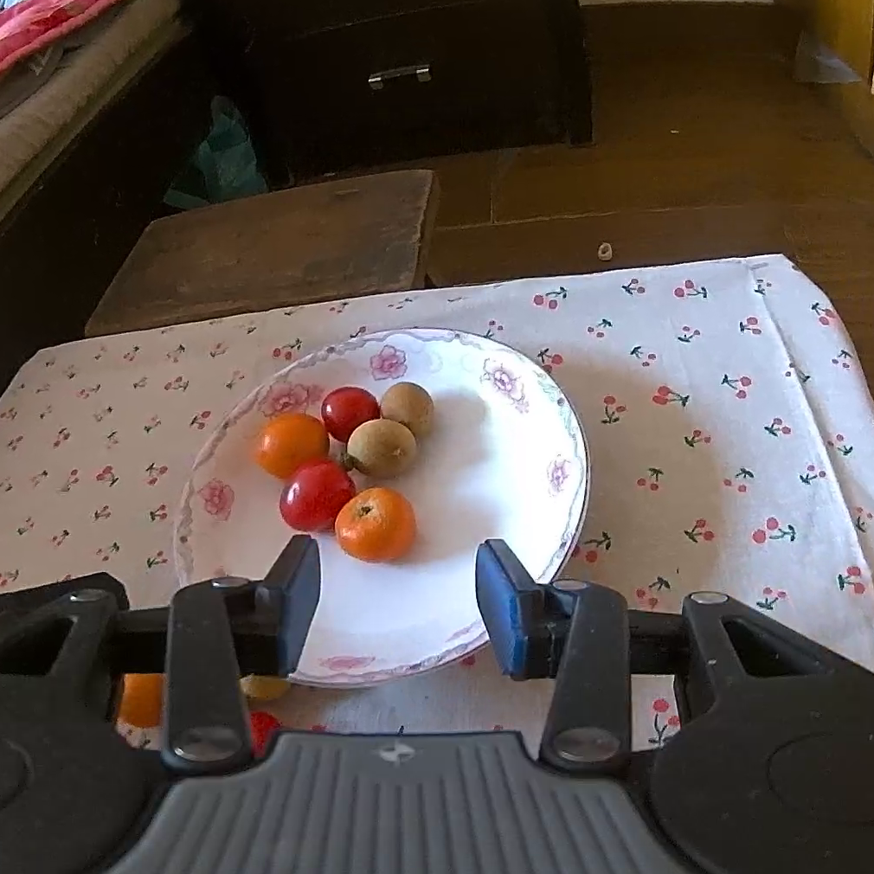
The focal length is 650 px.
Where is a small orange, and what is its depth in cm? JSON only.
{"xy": [377, 526], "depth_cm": 26.5}
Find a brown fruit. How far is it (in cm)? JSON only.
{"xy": [382, 448], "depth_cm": 29.3}
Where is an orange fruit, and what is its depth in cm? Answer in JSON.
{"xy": [291, 440], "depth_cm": 30.3}
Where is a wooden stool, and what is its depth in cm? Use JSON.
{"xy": [348, 237], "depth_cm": 46.7}
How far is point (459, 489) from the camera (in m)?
0.292
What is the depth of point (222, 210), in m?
0.547
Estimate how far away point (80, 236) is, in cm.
61.9
